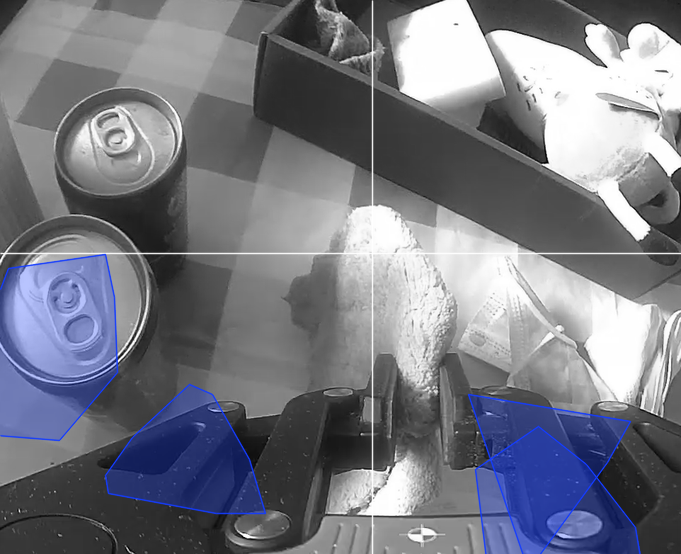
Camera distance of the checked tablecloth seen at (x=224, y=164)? 29.7 cm.
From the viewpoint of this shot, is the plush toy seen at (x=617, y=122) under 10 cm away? Nope.
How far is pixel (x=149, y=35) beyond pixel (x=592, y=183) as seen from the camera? 6.7 cm.
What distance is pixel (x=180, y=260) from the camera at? 25.7 cm.
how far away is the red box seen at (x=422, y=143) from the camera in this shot 27.6 cm.
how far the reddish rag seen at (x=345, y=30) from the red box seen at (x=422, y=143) 8.1 cm.
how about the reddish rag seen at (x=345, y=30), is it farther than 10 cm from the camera Yep.
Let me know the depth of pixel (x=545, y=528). 5.9 cm.
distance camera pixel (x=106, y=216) 18.4 cm.
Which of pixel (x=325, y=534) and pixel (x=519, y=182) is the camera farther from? Pixel (x=519, y=182).
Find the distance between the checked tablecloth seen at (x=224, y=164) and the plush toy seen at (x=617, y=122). 21.8 cm.
